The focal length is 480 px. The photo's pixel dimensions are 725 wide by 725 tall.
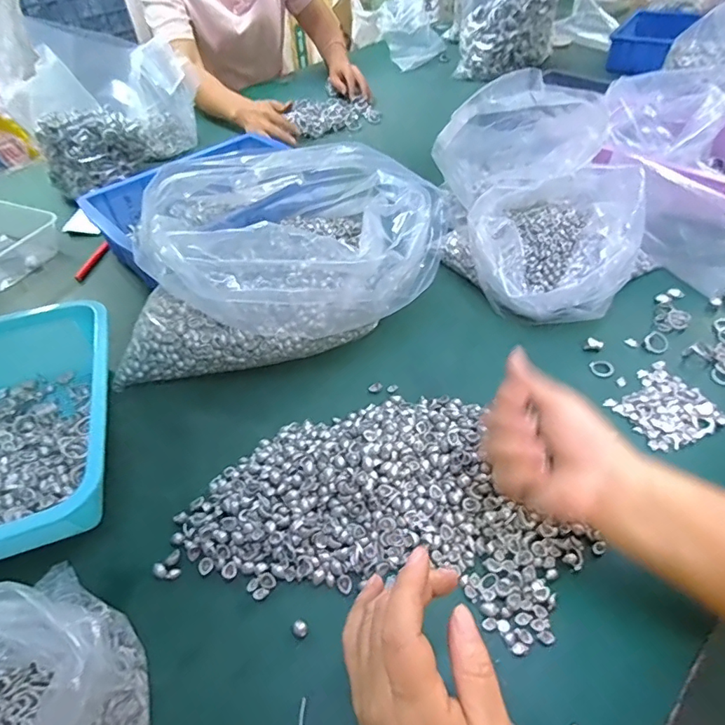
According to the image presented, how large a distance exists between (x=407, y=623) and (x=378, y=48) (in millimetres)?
1353

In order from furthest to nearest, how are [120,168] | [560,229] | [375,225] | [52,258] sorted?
[120,168] → [52,258] → [560,229] → [375,225]

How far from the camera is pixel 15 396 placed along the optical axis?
50.5 centimetres

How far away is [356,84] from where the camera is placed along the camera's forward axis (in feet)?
3.366

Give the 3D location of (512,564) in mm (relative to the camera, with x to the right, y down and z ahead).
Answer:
(114, 154, 363)

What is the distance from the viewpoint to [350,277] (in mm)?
487

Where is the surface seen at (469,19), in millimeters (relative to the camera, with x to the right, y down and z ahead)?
(242, -776, 1080)

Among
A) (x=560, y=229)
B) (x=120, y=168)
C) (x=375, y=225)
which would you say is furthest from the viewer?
(x=120, y=168)

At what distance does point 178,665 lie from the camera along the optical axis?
13.09 inches

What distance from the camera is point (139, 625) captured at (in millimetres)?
352

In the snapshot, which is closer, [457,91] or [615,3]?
[457,91]

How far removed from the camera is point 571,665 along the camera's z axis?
12.61 inches

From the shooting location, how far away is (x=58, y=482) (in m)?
0.429

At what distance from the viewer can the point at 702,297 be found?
0.552m

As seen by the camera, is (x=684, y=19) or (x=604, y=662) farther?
(x=684, y=19)

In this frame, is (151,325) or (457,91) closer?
(151,325)

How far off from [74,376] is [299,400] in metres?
0.252

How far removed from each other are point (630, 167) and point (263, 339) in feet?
1.498

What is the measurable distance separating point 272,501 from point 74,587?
0.527 feet

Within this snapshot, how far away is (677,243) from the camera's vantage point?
59.3 centimetres

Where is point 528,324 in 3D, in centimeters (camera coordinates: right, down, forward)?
(18.8, -4.2, 54.1)

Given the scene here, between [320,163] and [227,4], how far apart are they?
822 millimetres

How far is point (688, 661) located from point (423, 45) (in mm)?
1318
